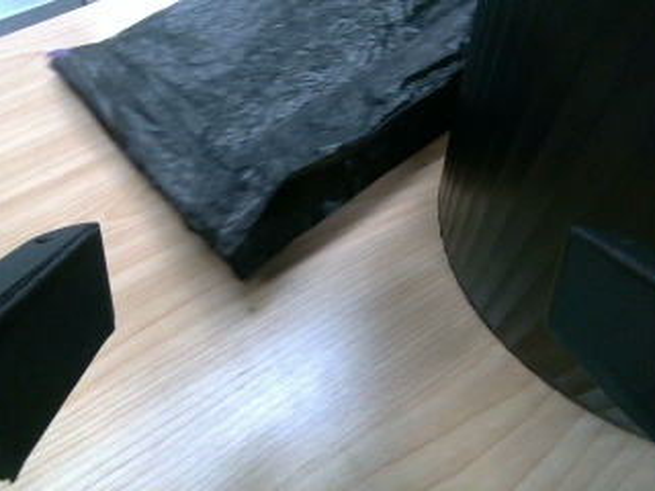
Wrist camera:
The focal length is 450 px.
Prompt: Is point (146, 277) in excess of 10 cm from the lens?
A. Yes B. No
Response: A

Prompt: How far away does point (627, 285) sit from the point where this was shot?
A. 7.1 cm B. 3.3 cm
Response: A

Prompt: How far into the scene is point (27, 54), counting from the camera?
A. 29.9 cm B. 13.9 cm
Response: A

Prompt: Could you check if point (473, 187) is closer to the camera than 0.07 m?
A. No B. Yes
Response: A

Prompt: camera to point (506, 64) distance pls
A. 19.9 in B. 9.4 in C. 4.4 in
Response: C

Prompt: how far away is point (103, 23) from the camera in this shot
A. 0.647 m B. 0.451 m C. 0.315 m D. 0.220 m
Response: C

